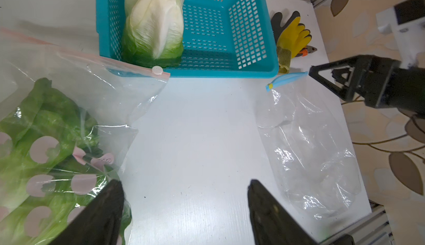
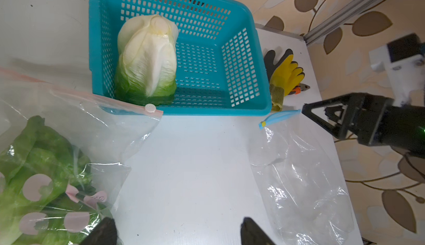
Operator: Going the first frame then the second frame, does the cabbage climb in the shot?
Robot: No
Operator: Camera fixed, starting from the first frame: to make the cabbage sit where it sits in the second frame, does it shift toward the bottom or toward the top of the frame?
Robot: Toward the bottom
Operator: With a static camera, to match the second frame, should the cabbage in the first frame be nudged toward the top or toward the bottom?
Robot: Toward the bottom
